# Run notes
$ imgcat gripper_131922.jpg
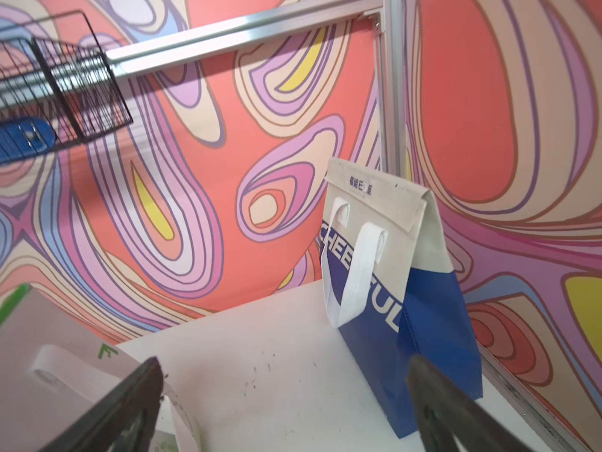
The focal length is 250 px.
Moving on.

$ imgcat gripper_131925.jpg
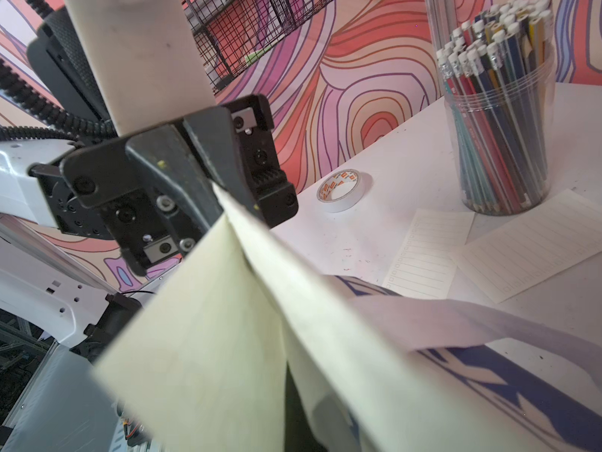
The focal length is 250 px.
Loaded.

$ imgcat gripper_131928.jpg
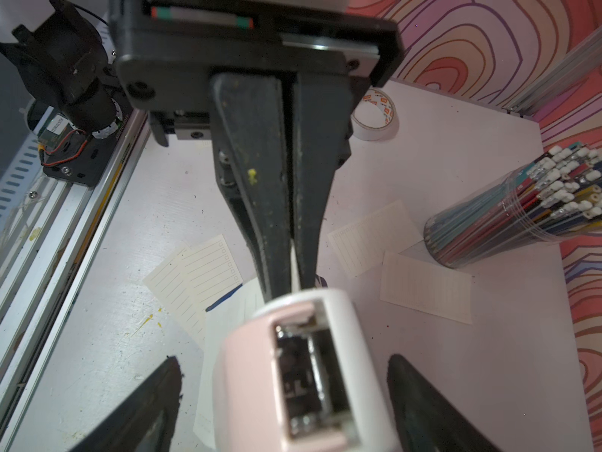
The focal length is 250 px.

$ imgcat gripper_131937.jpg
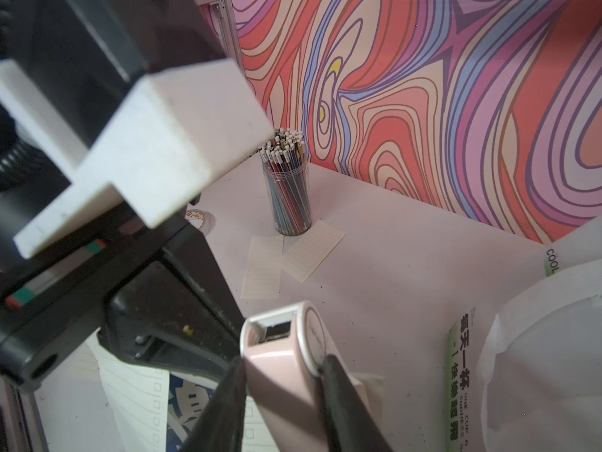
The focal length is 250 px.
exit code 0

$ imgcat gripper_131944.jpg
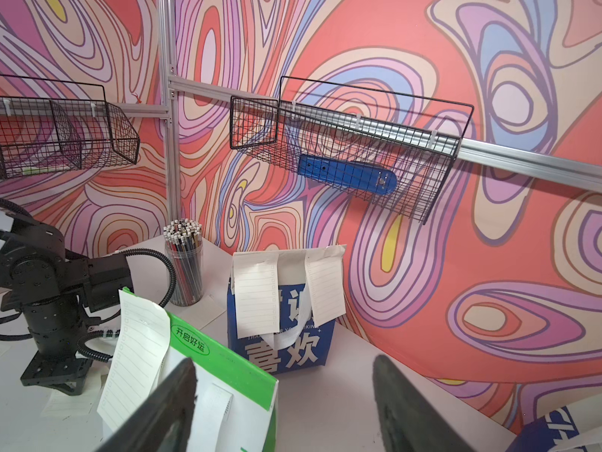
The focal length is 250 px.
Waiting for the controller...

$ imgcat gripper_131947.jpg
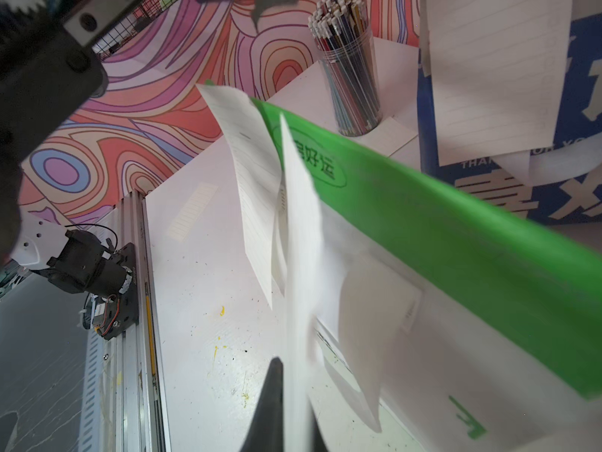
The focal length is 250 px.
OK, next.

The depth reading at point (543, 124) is 19 cm.
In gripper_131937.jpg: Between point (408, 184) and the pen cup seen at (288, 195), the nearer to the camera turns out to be the pen cup seen at (288, 195).
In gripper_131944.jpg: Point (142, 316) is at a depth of 27 cm.
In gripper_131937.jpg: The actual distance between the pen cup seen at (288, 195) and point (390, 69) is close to 30 cm.
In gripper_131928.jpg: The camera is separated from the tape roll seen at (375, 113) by 46 cm.
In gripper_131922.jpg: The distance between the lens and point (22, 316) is 19 cm.
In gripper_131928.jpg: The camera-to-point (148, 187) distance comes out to 36 cm.
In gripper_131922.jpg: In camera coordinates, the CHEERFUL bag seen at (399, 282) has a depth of 22 cm.
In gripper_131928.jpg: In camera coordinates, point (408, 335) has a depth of 37 cm.
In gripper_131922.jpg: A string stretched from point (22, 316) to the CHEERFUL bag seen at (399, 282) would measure 31 cm.
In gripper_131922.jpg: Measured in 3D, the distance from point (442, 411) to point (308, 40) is 47 cm.
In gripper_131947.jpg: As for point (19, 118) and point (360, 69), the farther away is point (360, 69).
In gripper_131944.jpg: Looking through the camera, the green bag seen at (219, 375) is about 24 cm away.
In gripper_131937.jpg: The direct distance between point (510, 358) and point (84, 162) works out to 29 cm.
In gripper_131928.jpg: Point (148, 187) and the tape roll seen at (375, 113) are 40 cm apart.
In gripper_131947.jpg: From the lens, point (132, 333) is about 43 cm away.
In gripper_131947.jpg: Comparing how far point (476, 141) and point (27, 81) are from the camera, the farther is point (476, 141).
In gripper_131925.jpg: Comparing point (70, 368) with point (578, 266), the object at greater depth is point (70, 368).
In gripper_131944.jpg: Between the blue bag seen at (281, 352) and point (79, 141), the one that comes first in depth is the blue bag seen at (281, 352).
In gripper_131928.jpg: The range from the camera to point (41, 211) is 32 cm.
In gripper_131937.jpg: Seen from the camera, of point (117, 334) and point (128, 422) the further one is point (128, 422).
